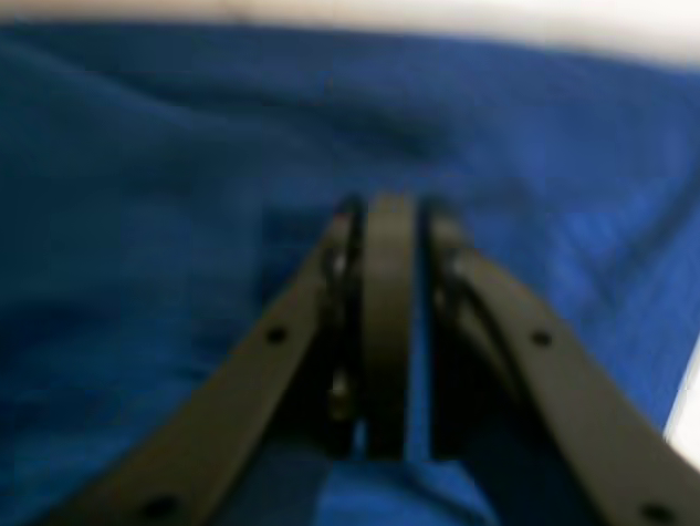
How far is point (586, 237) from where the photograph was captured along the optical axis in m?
0.153

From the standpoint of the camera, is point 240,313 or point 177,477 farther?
point 240,313

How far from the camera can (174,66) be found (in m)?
0.147

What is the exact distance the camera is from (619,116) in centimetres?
14.6

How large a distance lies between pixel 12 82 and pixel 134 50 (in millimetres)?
28

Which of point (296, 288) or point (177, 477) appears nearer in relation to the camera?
point (177, 477)

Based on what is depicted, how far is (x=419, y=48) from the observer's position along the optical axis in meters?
0.144

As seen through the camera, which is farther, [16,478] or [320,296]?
[16,478]

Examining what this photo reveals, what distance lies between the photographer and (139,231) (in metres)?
0.152

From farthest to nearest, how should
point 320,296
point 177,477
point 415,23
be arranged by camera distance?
point 415,23 > point 320,296 > point 177,477

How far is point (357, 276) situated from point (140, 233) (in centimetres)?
7.5

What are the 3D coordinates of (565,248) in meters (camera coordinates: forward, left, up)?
(0.154, -0.056, 0.004)

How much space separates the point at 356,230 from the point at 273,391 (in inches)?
1.59

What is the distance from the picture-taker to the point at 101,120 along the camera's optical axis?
14.7cm

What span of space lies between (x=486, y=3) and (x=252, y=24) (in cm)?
5.5

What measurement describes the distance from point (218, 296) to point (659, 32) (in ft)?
0.413

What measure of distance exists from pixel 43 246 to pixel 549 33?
13.2cm

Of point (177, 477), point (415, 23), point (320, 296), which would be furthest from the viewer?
point (415, 23)

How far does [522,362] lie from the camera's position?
0.074 m

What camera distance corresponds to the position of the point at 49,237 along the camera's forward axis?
0.501 ft

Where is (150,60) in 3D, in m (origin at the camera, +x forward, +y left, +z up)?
(0.146, 0.045, 0.046)

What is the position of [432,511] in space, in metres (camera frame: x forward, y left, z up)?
(0.170, -0.024, -0.071)

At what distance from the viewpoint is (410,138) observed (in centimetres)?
15.0
